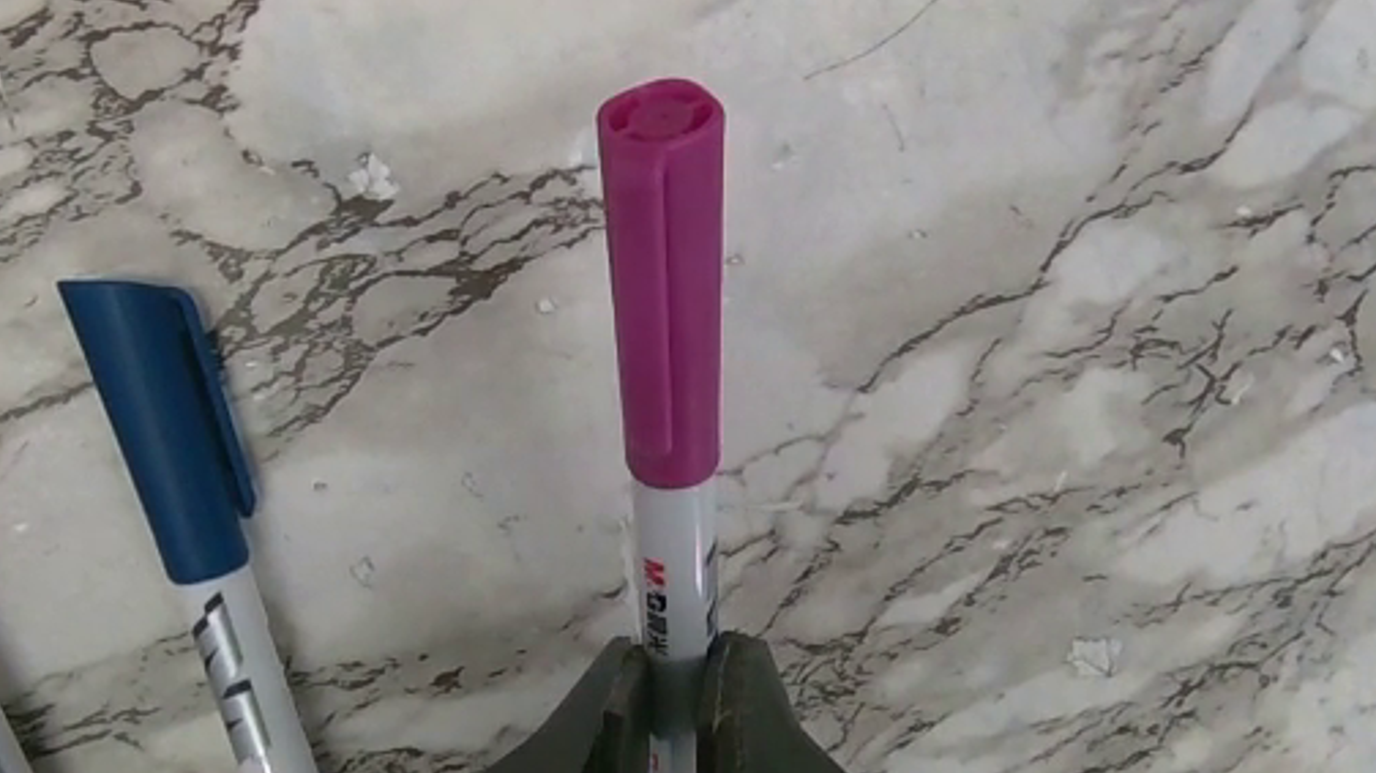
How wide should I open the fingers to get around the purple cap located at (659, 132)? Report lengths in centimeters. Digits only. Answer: 1.1
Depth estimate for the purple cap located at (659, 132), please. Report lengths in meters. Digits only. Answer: 0.098
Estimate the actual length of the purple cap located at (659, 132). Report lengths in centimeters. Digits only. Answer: 4.2
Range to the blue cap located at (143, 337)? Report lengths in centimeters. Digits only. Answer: 13.6
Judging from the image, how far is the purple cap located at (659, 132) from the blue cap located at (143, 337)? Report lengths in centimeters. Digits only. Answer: 8.0
